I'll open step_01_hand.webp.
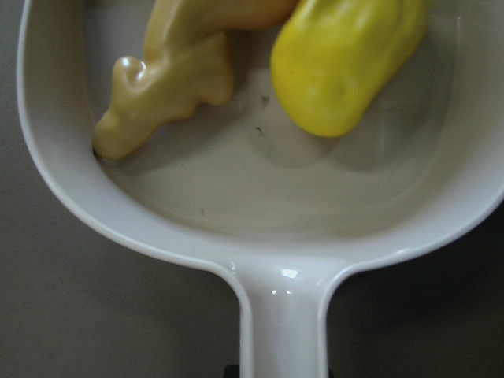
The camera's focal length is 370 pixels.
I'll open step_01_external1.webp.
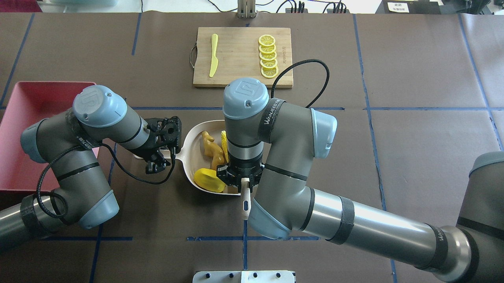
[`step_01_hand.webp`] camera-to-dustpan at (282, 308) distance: 12.9 cm.
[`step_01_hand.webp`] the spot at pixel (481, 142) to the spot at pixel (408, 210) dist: 4.5 cm.
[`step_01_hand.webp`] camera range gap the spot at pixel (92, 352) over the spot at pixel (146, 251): 4.2 cm.
